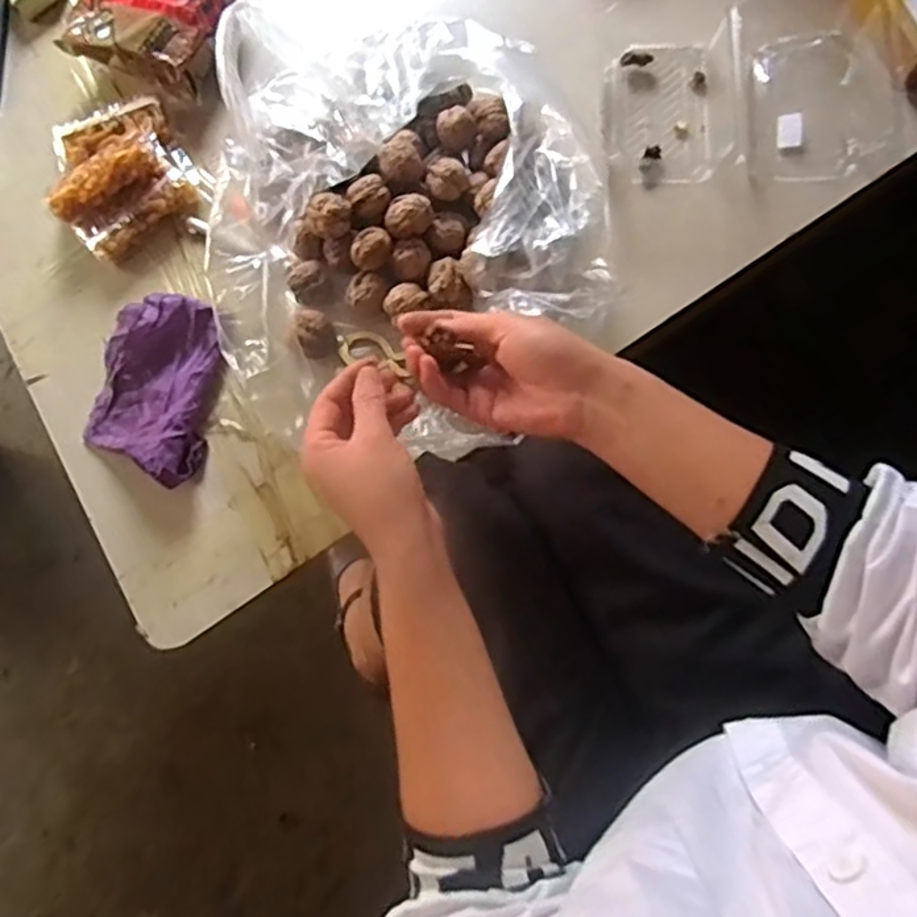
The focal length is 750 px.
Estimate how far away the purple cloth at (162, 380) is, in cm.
66.5
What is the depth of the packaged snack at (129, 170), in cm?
72.7
